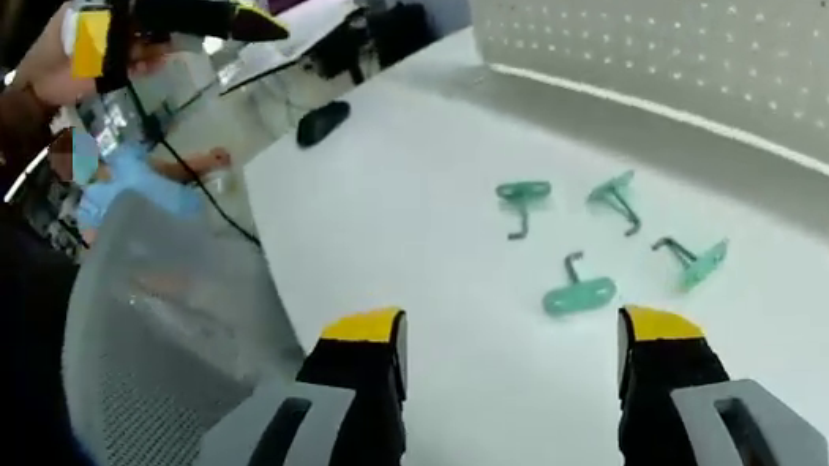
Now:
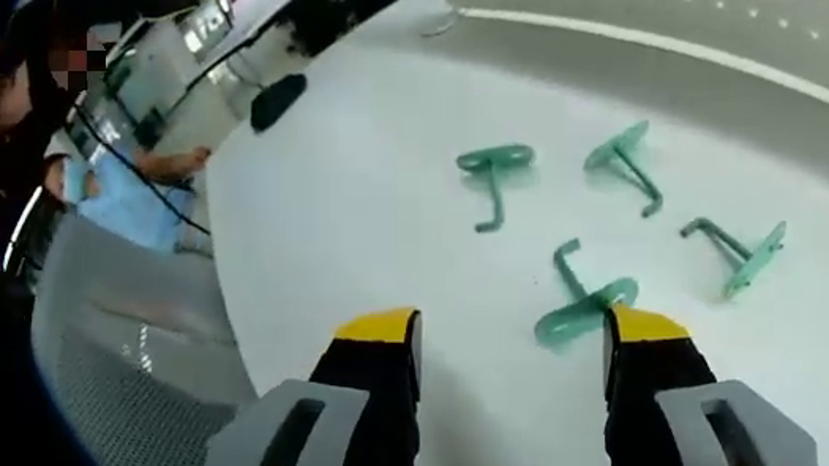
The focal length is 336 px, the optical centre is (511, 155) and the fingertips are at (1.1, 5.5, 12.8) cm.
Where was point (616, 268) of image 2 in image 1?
[602, 270]
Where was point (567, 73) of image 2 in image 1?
[580, 129]
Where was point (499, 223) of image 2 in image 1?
[525, 234]
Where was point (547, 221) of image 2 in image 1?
[557, 235]
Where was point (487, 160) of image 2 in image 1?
[518, 190]
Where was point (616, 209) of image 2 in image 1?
[607, 229]
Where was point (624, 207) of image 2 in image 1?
[613, 228]
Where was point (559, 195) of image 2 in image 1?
[568, 217]
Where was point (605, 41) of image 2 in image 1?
[612, 106]
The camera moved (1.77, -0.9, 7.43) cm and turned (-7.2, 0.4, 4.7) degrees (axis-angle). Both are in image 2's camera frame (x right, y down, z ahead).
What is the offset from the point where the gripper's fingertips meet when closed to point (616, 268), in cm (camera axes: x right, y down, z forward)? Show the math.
Match in image 1: (602, 270)
Lens distortion: small
Corrected for the turn = (602, 270) rotated by (7.2, -0.4, -4.7) degrees = (604, 217)
Parallax in y = 217 − 268 = -51 px
Pixels from centre = 217 − 155 = 62 px
Depth = (focal length × move down − pixels from centre × move ahead) / parallax = (336 × (-0.9) − 62 × 7.43) / (-51) = (-302.4 − 460.66) / (-51) = -763.06 / (-51) = 15.0 cm
Right of the camera ≈ 5.1 cm
Down from the camera ≈ 5.4 cm
From the fingertips = (right, down, depth) − fingertips = (5.1, 5.4, 15.0) − (1.1, 5.5, 12.8) = (4.0, -0.1, 2.2) cm
Between the fingers? no
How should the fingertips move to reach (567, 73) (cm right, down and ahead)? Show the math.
Match in image 1: (580, 129)
Lens distortion: small
Corrected for the turn = (580, 129) rotated by (7.2, -0.4, -4.7) degrees = (575, 80)
Parallax in x = 575 − 567 = 8 px, too small to triangulate
Depth by eye ≈ 25.2 cm
Right of the camera ≈ 4.4 cm
Down from the camera ≈ -6.4 cm
From the fingertips = (right, down, depth) − fingertips = (4.4, -6.4, 25.2) − (1.1, 5.5, 12.8) = (3.3, -11.9, 12.4) cm
Between the fingers? no
